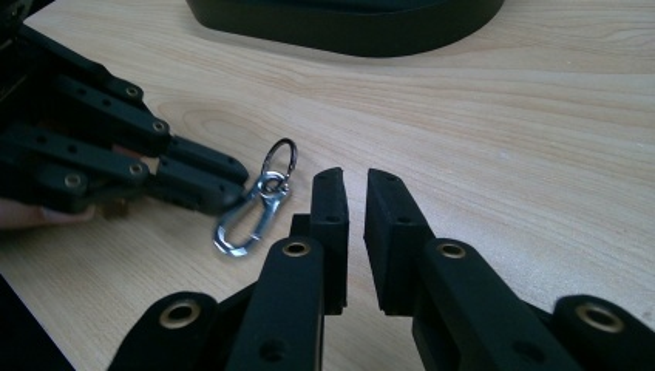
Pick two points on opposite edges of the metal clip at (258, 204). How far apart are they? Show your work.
Physical size ≈ 6.7 cm
Edges: (223, 253), (297, 150)
Size in the image = √((297 − 223)² + (253 − 150)²) = 127 px
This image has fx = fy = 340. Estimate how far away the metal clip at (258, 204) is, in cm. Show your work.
Depth = focal length × physical size / size in the image = 340 × 6.7 / 127 = 17.9 cm
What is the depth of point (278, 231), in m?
0.16
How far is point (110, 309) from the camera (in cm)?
15.8
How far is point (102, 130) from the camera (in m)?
0.16
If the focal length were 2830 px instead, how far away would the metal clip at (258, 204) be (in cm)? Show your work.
Depth = focal length × physical size / size in the image = 2830 × 6.7 / 127 = 149.3 cm
